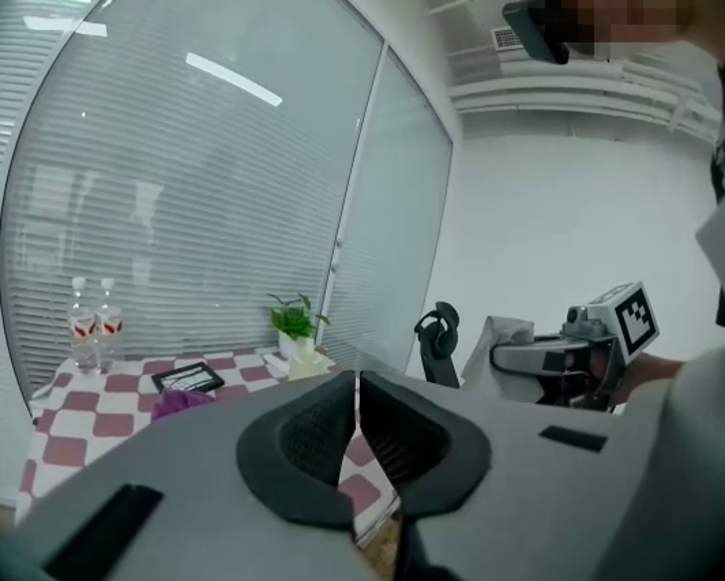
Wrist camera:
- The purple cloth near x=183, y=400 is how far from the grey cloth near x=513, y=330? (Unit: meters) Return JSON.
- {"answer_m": 0.541}
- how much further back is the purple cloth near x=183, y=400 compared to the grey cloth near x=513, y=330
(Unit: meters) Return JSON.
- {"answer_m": 0.089}
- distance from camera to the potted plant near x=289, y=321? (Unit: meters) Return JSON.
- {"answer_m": 0.673}
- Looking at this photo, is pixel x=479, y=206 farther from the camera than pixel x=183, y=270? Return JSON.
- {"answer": true}
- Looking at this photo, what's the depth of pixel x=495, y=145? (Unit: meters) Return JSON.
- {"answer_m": 1.434}
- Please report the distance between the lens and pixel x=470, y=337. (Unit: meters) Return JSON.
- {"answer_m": 1.539}
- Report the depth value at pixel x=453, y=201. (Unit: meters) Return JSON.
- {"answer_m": 1.636}
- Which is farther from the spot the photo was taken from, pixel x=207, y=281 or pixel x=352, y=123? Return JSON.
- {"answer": "pixel x=352, y=123"}
